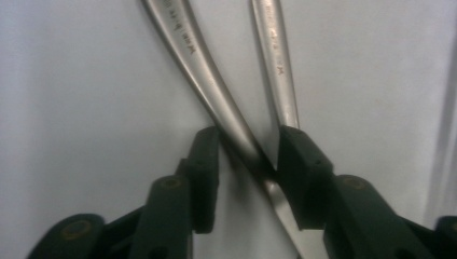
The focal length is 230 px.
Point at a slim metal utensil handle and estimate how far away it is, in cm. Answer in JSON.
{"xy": [272, 56], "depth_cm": 10.5}
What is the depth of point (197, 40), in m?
0.085
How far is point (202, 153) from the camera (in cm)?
7.5
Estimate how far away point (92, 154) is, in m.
0.101
